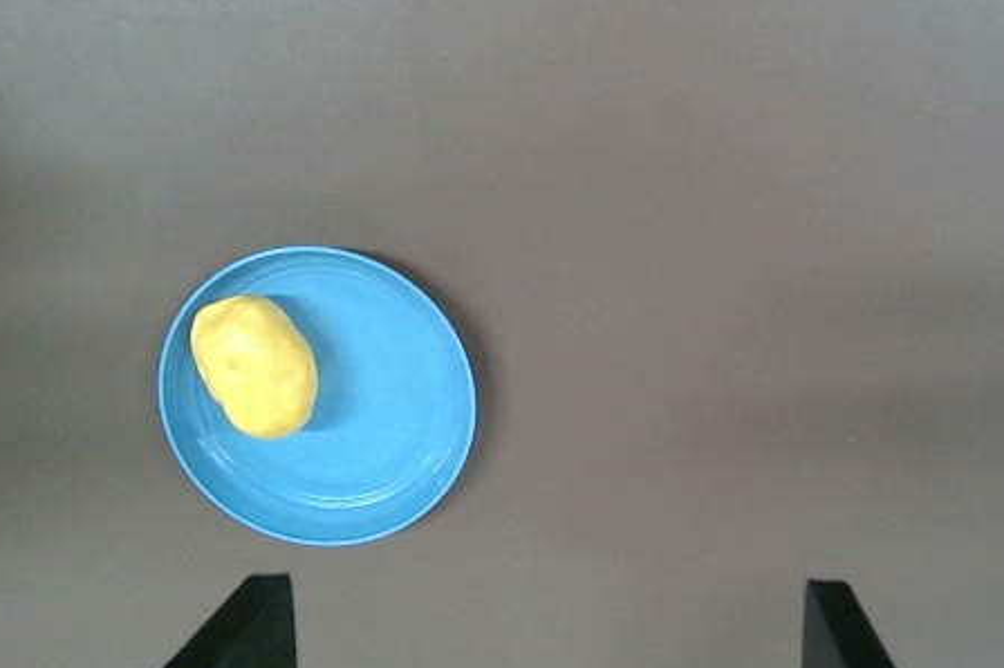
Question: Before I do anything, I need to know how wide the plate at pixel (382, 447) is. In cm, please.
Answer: Probably around 19.7 cm.

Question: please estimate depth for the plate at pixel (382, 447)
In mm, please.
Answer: It's roughly 568 mm from the lens.

